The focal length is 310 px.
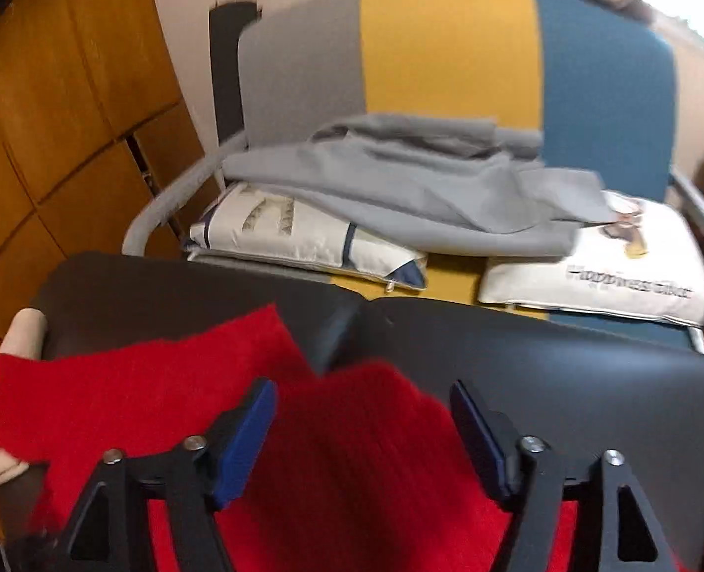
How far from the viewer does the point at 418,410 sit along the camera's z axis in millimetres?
164

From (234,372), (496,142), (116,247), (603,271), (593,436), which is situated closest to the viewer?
(593,436)

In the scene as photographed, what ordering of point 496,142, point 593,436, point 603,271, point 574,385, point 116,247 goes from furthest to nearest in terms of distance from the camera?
point 116,247
point 496,142
point 603,271
point 574,385
point 593,436

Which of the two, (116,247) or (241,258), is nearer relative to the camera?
(241,258)

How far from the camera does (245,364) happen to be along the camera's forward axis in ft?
0.728

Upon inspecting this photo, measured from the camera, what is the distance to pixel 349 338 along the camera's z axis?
0.230m

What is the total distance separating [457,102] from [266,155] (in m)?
0.440

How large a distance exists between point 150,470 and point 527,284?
46.4cm

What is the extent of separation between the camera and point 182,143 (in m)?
1.081

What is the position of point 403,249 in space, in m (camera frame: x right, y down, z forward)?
(0.082, -0.058, 0.478)

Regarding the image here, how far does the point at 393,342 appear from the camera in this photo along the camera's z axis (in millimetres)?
220

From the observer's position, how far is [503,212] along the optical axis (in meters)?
0.413

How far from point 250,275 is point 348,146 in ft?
1.196

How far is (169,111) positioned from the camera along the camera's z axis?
97.3 cm

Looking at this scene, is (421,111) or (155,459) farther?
(421,111)

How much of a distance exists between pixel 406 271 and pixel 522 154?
1.131 ft

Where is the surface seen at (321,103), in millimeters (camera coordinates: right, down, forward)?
(-77, -447, 646)

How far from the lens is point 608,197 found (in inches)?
15.57

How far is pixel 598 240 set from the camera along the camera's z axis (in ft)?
1.156

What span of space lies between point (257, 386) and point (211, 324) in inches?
7.43

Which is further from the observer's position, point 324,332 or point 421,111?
point 421,111

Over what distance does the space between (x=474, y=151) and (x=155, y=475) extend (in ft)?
1.938

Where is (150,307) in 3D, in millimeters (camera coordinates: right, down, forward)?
(-240, 23, 305)
